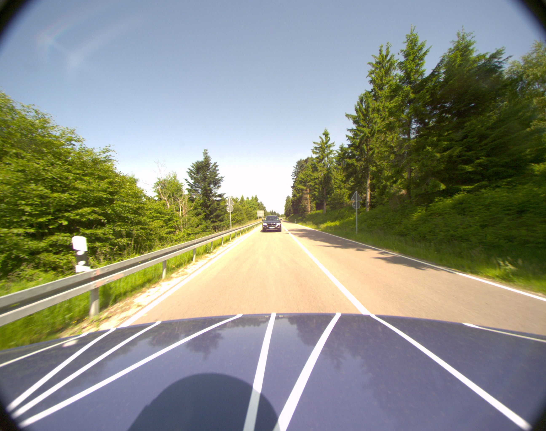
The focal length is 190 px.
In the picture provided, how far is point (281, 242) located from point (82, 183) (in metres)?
9.38

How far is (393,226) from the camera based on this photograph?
13626 millimetres

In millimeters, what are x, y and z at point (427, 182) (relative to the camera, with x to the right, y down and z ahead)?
(10717, -2434, 13384)

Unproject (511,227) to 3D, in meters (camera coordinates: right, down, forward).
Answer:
(8.97, 0.37, 7.23)

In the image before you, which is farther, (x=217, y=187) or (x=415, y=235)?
(x=217, y=187)

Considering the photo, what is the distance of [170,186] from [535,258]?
29.0 meters

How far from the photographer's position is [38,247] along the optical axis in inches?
228

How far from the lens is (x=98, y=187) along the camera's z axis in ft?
21.8

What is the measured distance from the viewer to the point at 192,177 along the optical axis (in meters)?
30.1

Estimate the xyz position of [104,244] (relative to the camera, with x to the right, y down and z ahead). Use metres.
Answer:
(-7.37, 1.17, 8.31)

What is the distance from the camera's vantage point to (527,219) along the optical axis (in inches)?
295

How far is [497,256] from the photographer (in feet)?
22.0

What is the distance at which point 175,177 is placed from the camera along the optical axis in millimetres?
24527

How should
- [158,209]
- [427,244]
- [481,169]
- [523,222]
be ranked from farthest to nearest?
1. [158,209]
2. [481,169]
3. [427,244]
4. [523,222]

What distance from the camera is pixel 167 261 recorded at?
17.0 feet

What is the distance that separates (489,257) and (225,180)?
29.9m

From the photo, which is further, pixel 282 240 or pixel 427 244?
pixel 282 240

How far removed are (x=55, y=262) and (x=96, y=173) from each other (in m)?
4.33

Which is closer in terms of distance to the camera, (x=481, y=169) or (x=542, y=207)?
(x=542, y=207)

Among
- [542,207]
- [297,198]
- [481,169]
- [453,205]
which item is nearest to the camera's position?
[542,207]

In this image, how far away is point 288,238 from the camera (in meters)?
14.0

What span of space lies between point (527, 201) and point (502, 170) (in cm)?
439

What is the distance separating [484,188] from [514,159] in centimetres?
180
